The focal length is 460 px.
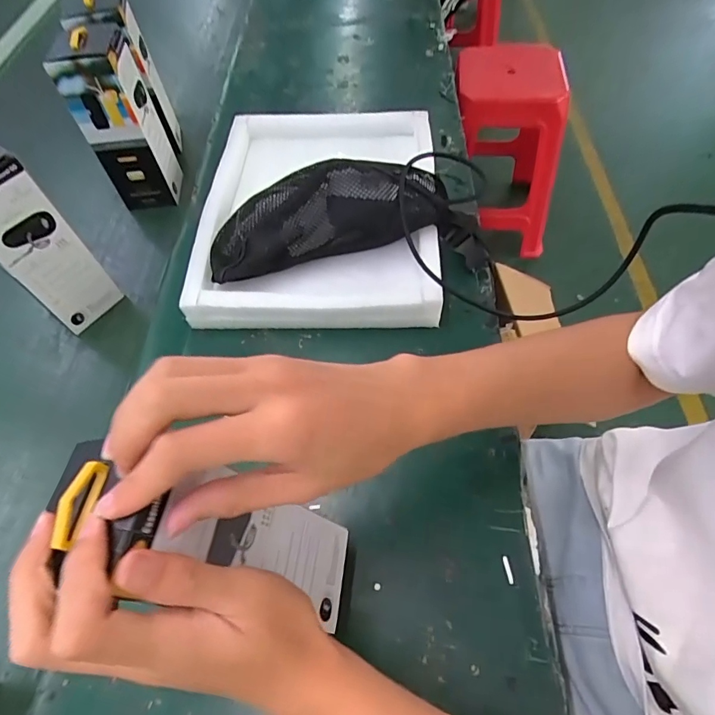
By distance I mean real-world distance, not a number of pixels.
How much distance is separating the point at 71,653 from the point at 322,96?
87.3 cm

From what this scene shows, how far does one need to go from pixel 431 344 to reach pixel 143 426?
0.361 m

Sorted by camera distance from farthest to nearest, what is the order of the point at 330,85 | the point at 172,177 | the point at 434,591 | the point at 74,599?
1. the point at 330,85
2. the point at 172,177
3. the point at 434,591
4. the point at 74,599

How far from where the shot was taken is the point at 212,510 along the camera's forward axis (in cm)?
22.4

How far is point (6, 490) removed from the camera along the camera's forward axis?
0.462 m

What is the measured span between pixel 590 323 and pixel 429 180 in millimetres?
263

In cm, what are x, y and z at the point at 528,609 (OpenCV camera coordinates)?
(13.5, 20.0, 36.5)

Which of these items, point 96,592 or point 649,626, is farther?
point 649,626

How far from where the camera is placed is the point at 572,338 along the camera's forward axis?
1.210ft

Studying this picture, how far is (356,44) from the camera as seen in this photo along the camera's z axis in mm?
937

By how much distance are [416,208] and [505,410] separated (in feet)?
0.899

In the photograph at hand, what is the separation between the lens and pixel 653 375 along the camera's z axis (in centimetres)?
34.2

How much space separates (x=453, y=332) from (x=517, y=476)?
6.69 inches

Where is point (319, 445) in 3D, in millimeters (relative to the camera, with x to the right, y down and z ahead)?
(-18, 42, 219)

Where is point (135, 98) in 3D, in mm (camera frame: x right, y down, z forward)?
(-284, -331, 590)

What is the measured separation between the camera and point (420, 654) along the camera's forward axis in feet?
1.166

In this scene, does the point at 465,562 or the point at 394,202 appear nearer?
the point at 465,562

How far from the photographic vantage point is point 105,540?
208 mm

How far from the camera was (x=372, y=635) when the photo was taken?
363 mm

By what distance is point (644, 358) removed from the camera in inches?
13.38

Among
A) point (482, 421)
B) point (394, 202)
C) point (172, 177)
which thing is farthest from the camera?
point (172, 177)

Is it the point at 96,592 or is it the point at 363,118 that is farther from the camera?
the point at 363,118

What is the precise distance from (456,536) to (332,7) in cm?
131.4
